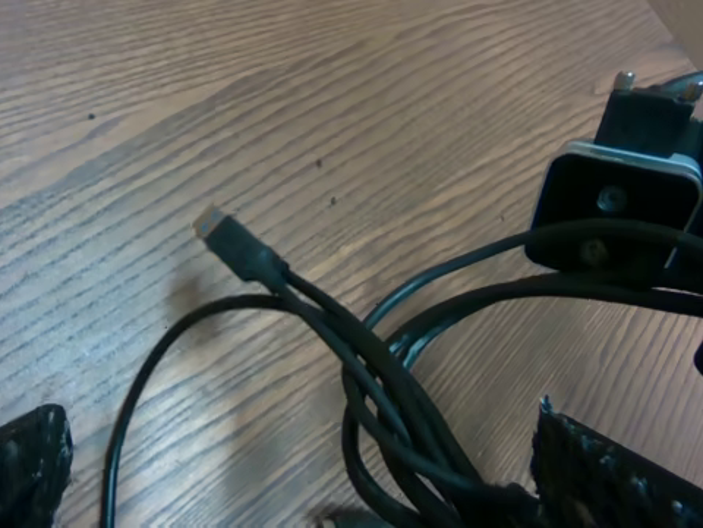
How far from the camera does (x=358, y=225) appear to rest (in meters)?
0.290

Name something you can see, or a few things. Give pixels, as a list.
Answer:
- cables [374, 373]

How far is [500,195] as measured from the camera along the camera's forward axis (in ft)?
1.201

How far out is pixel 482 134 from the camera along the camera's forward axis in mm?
381

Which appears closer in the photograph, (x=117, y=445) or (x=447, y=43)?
(x=117, y=445)

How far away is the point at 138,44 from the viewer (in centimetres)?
25.4

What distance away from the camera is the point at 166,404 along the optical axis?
20.4cm

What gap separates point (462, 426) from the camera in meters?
0.280

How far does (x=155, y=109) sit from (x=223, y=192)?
0.058 metres

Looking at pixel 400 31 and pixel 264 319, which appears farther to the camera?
pixel 400 31

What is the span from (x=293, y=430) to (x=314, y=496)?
0.104 feet

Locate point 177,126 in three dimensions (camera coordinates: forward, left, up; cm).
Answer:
(25.1, 9.4, 7.4)

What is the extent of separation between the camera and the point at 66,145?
21.8 cm

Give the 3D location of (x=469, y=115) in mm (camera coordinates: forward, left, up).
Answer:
(381, -91, 116)

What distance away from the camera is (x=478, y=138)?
0.376m

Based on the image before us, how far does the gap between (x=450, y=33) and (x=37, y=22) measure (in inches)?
12.11

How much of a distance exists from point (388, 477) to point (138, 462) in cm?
12.4

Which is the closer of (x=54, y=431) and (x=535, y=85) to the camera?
(x=54, y=431)
